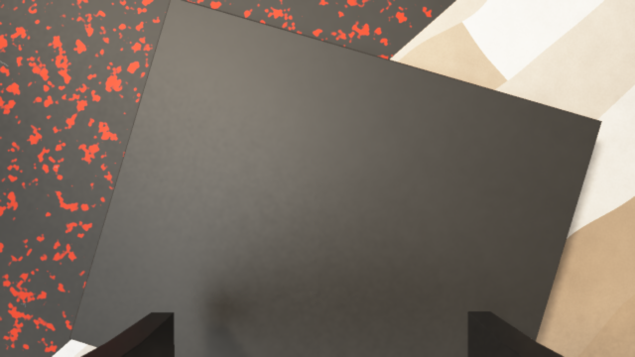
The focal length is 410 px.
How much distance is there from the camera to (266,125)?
0.163 metres

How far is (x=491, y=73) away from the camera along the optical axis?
0.183m

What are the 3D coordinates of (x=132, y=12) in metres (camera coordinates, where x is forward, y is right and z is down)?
(0.187, -0.085, -0.077)

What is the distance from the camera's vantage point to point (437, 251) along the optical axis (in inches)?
6.34

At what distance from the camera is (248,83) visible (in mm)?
163

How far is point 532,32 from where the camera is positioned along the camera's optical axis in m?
0.182

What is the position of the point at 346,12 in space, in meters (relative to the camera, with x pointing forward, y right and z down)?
(0.185, 0.013, -0.076)

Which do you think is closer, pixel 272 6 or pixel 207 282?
pixel 207 282

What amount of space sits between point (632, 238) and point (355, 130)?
135mm

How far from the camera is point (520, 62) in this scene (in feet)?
0.599

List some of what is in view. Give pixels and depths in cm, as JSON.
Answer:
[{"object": "box", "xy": [327, 199], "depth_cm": 16.2}]

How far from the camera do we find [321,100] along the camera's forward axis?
162 millimetres

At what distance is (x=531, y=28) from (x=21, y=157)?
24.0 centimetres

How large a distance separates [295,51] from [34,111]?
12.6cm

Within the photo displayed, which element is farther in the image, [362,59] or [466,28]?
[466,28]

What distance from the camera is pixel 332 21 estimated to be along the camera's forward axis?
18.5cm

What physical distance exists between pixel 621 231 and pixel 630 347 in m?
0.052
